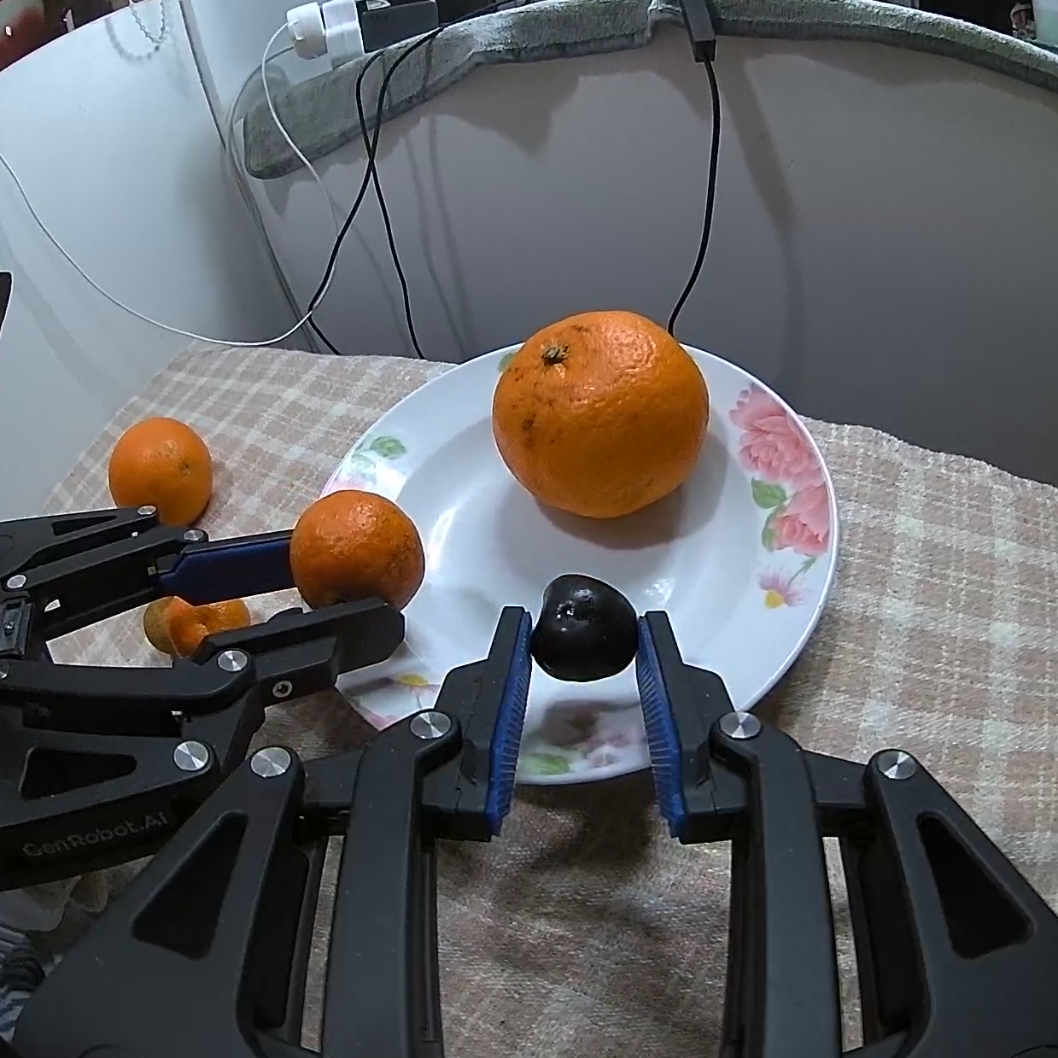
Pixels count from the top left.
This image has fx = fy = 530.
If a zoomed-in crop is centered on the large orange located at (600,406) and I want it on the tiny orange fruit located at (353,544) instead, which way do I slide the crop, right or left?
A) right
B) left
B)
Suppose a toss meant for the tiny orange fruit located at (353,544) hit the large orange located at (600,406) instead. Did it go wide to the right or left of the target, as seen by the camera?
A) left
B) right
B)
